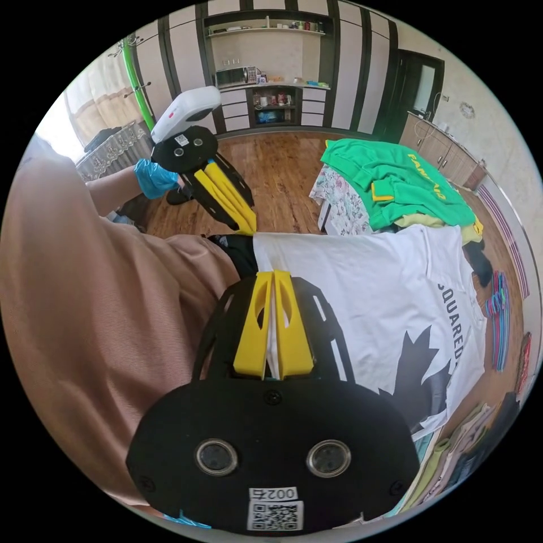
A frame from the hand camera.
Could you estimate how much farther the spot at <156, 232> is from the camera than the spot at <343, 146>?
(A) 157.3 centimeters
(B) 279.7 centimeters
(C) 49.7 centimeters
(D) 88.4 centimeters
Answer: (D)
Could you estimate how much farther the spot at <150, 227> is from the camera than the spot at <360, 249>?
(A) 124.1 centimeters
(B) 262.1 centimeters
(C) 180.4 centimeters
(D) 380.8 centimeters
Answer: (A)
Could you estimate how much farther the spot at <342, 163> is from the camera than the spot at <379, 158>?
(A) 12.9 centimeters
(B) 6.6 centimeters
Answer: (A)
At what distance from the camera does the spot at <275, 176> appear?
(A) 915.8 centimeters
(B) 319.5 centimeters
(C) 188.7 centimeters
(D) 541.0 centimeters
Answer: (C)
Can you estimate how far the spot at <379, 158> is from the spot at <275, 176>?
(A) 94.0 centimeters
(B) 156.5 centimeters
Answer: (B)
